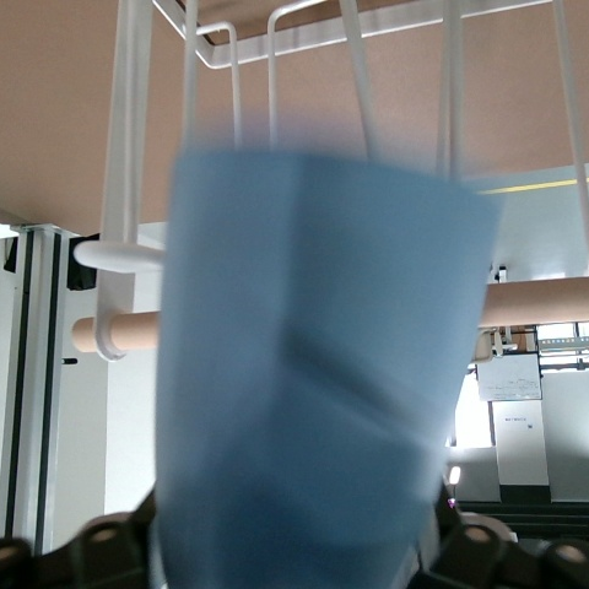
Robot, is the light-blue cup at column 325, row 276 under 22cm from your finger tips? (yes/no)
=> Yes
